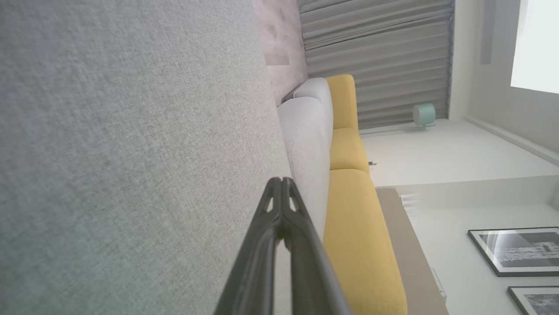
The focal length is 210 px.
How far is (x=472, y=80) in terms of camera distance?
298.7 cm

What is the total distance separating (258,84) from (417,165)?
2.367 metres

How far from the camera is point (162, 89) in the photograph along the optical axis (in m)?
0.148

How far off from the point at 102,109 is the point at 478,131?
3708 mm

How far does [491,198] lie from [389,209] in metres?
0.996

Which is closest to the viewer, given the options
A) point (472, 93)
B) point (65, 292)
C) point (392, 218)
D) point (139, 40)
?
point (65, 292)

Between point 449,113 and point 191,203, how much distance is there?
4185 mm

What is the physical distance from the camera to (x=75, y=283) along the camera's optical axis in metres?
0.095

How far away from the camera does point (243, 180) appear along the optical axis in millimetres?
238

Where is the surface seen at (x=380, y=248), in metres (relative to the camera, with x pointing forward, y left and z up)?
(0.961, -0.462, -0.371)

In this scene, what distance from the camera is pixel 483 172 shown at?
1831 millimetres

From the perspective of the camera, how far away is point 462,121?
3090 millimetres

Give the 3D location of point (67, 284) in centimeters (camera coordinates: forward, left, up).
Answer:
(9.3, 9.8, -5.5)

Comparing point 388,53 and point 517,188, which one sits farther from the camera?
point 388,53

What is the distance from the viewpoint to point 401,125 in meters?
3.471

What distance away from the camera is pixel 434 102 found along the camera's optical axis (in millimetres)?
3245

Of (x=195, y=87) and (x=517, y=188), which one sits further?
(x=517, y=188)

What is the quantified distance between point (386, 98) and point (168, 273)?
12.669 feet

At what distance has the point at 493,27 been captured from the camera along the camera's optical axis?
8.157ft

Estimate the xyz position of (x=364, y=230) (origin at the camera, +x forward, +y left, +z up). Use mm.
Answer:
(1068, -431, -320)

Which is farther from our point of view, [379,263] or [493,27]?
[493,27]

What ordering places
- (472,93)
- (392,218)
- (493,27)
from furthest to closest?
(472,93) > (493,27) > (392,218)

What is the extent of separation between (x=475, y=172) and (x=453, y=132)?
117.6 cm
